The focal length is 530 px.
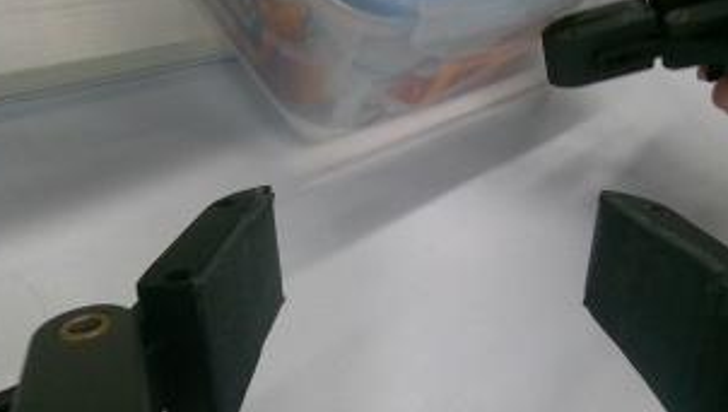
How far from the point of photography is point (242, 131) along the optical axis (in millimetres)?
206

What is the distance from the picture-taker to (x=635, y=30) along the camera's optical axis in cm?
18.9

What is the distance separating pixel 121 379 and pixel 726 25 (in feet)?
0.690

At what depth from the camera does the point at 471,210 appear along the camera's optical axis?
8.67 inches

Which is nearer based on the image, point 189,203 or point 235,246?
point 235,246

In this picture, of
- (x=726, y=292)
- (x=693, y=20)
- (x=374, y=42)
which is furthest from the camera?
(x=693, y=20)

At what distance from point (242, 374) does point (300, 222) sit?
10.4 cm

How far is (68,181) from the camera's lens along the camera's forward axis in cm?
17.2

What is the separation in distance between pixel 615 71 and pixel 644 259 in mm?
136

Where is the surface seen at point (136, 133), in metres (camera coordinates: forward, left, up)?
(0.191, 0.079, 0.025)

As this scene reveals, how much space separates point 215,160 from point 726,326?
166 millimetres

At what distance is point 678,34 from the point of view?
0.602 feet

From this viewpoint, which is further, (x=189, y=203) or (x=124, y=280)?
(x=189, y=203)

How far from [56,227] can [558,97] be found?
248 millimetres

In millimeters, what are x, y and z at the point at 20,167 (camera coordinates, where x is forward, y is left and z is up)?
(170, 106, 12)

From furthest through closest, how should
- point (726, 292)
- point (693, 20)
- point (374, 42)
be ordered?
point (693, 20), point (374, 42), point (726, 292)

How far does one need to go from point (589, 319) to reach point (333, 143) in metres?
0.127

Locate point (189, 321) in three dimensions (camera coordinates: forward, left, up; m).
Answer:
(0.075, 0.025, -0.017)

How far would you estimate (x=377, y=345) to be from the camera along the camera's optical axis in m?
0.171

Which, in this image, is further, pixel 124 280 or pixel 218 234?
pixel 124 280

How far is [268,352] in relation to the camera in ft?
0.521

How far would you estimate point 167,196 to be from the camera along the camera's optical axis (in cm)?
18.0

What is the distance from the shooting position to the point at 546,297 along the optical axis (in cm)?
20.6
